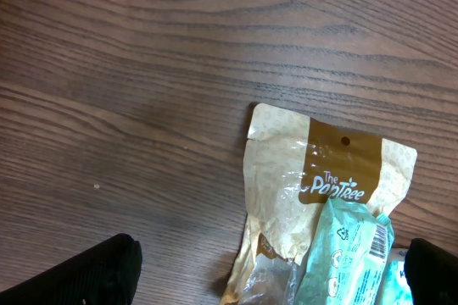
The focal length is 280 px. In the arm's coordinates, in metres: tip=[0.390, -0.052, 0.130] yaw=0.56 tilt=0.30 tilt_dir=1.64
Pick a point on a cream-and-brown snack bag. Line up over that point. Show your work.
Cream-and-brown snack bag: pixel (314, 161)
Going straight down, the gripper lands at: (247, 172)
Error right in the picture ≈ 0.048 m
Error up in the picture ≈ 0.009 m
Picture right, in the arm's axes = (cos(yaw), sin(yaw)) = (cos(0.56), sin(0.56)) = (0.847, 0.531)
Picture up, in the arm's axes = (-sin(yaw), cos(yaw)) = (-0.531, 0.847)
Move = error right × picture right + error up × picture up = 0.048 × (0.847, 0.531) + 0.009 × (-0.531, 0.847) = (0.036, 0.033) m
New position = tip + move = (0.390, -0.052) + (0.036, 0.033) = (0.426, -0.019) m
Distance to move = √(0.036² + 0.033²) = 0.049 m
Lined up already (within 0.02 m)? 0.049 ≥ 0.02, so no
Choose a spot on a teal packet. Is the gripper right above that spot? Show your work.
Teal packet: pixel (353, 241)
Going straight down, the gripper lands at: (247, 172)
Error right in the picture ≈ 0.076 m
Error up in the picture ≈ -0.049 m
Picture right, in the arm's axes = (cos(yaw), sin(yaw)) = (cos(0.56), sin(0.56)) = (0.847, 0.531)
Picture up, in the arm's axes = (-sin(yaw), cos(yaw)) = (-0.531, 0.847)
Move = error right × picture right + error up × picture up = 0.076 × (0.847, 0.531) + (-0.049) × (-0.531, 0.847) = (0.090, -0.001) m
New position = tip + move = (0.390, -0.052) + (0.090, -0.001) = (0.480, -0.053) m
Distance to move = √(0.090² + (-0.001)²) = 0.090 m
Lined up (within 0.02 m)? 0.090 ≥ 0.02, so no
